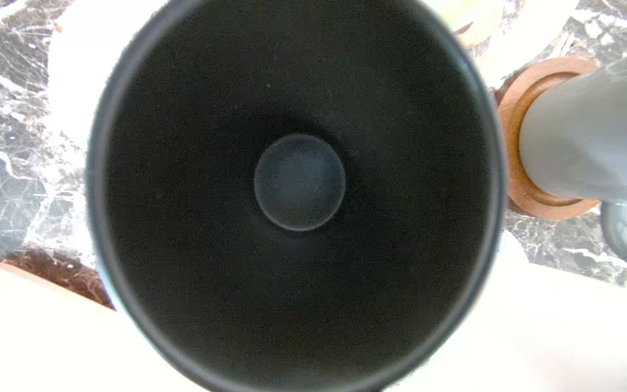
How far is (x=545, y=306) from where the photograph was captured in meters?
0.18

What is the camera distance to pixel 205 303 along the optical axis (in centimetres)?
6.0

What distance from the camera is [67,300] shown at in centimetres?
14.5

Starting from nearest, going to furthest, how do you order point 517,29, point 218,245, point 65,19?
point 218,245
point 65,19
point 517,29

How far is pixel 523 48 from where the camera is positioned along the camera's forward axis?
0.534 ft

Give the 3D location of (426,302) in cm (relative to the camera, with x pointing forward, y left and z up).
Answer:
(5.8, -3.0, -2.7)

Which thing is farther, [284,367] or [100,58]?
[100,58]

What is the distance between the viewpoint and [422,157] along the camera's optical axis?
7.1 cm

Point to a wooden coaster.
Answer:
(513, 162)

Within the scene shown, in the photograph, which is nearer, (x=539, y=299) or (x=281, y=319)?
(x=281, y=319)

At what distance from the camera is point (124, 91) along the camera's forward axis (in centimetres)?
4.2

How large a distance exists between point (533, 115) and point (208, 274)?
21.3 centimetres

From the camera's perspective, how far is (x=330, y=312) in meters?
0.07

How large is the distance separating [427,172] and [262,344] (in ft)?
0.22

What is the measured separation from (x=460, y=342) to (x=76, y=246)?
28.5cm

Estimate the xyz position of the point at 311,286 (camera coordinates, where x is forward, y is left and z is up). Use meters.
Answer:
(0.089, 0.001, -0.035)

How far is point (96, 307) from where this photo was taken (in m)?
0.14

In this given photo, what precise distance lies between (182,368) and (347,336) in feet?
0.14
